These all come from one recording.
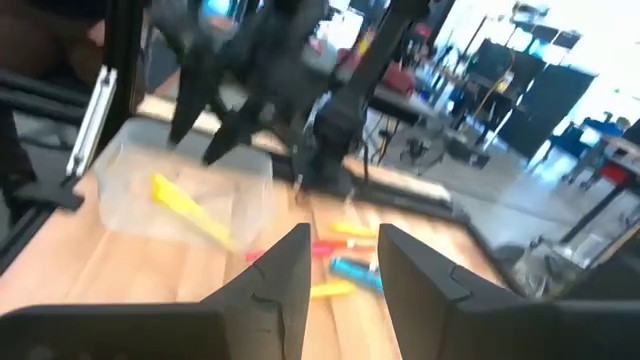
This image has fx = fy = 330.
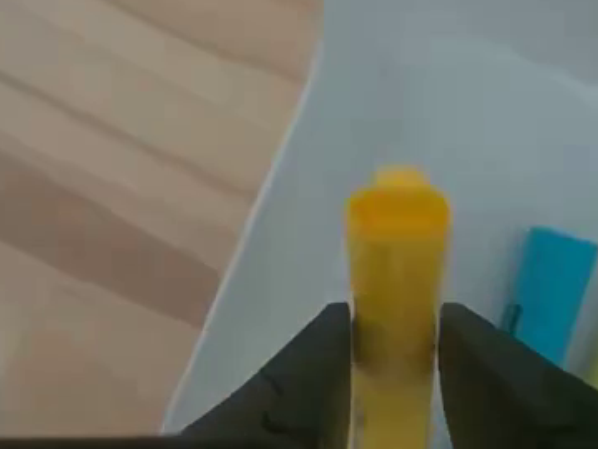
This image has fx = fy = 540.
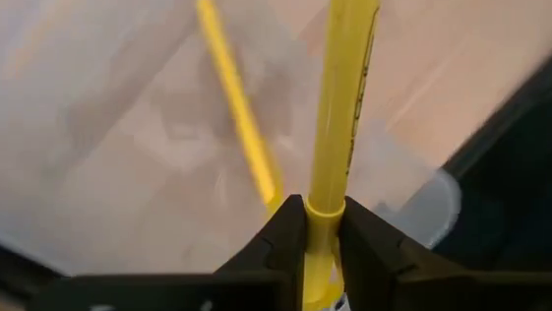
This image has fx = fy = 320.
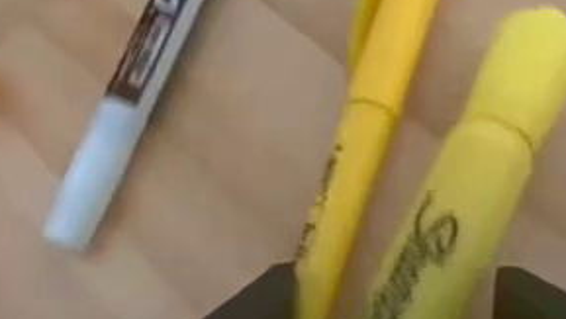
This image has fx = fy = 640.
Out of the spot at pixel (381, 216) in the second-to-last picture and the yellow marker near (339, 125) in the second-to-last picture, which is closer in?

the yellow marker near (339, 125) in the second-to-last picture

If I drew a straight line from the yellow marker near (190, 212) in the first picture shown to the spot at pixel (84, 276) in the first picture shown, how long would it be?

~5.2 in

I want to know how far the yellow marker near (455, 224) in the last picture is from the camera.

~4.1 in

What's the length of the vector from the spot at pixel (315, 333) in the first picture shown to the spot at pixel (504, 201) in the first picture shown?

~151.4 in

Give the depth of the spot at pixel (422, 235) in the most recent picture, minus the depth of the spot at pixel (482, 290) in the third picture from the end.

-2.2 in

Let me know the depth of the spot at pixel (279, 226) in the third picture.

~3.2 in

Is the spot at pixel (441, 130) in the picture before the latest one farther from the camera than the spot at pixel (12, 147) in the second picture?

yes

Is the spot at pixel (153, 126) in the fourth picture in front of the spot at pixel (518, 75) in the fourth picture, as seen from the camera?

no

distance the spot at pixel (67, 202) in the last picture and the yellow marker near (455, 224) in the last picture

~2.9 in

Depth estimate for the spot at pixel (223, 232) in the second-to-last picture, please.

~9.0 in

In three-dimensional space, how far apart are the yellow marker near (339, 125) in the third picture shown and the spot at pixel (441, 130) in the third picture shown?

~7.5 in

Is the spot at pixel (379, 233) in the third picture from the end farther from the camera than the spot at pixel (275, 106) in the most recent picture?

no

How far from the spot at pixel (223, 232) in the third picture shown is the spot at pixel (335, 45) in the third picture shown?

~7.2 in

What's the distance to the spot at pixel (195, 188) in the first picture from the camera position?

~19.1 in

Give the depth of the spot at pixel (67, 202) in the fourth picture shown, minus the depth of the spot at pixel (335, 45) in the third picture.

2.3 in

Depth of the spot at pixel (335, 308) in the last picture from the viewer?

~4.6 in

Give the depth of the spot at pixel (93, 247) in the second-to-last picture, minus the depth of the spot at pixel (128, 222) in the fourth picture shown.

3.5 in

